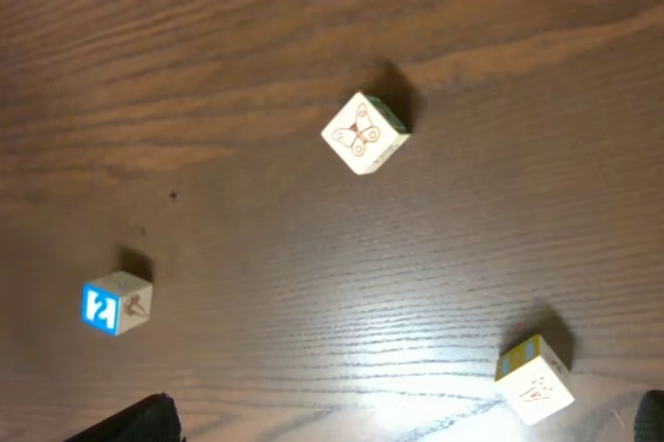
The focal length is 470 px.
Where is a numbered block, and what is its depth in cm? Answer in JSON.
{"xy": [118, 294], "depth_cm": 30.4}
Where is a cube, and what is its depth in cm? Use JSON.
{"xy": [365, 134], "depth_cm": 23.5}
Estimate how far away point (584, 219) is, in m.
0.25
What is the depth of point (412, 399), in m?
0.30
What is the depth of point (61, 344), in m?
0.37
